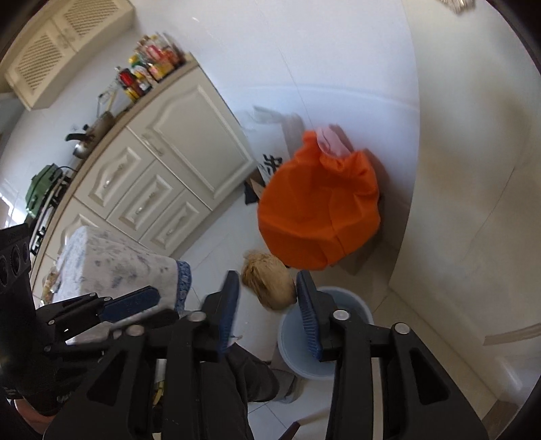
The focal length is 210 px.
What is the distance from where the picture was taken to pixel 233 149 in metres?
1.031

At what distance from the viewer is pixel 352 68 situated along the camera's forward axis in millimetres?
285

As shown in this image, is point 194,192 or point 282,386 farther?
point 194,192

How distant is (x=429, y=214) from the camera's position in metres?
0.244

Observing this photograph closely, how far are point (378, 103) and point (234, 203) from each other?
0.998m

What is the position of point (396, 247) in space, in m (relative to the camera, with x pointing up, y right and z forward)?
(-0.095, 0.492, 0.675)

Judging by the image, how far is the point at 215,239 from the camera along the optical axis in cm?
113.3

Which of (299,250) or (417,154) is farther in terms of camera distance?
(299,250)

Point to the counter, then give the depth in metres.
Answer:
[112,135], 0.633 metres

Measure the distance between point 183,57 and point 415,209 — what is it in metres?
1.032

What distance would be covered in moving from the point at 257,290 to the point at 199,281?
1027 millimetres

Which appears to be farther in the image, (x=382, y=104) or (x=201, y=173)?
(x=201, y=173)

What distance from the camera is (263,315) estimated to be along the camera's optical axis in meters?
0.809

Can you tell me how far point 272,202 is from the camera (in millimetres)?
555

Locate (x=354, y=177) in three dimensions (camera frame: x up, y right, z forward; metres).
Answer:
(0.106, 0.207, 0.452)

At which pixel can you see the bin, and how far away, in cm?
(294, 341), 53.2 cm

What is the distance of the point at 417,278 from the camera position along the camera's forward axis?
0.399 meters

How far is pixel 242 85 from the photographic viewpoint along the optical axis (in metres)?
0.622

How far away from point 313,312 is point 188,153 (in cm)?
97.2
